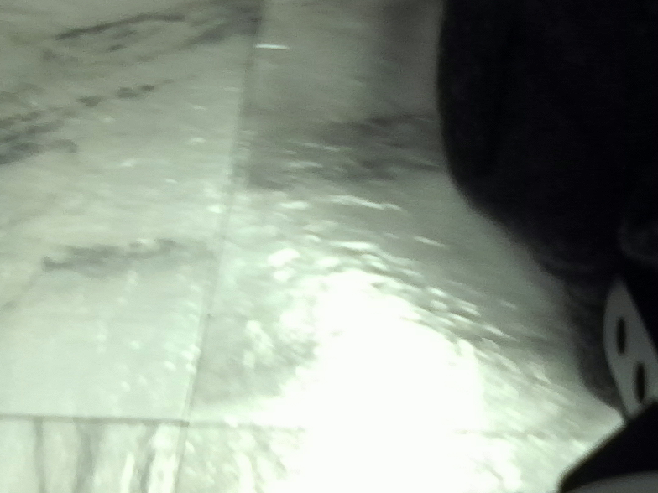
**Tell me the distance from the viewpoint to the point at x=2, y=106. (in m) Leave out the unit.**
0.177

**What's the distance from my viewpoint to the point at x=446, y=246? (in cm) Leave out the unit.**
21.6

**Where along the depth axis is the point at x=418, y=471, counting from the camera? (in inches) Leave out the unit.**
9.1

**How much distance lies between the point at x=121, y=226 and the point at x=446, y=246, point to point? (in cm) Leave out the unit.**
7.6

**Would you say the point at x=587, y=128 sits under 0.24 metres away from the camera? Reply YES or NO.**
YES

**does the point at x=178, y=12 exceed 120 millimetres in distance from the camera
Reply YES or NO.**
YES

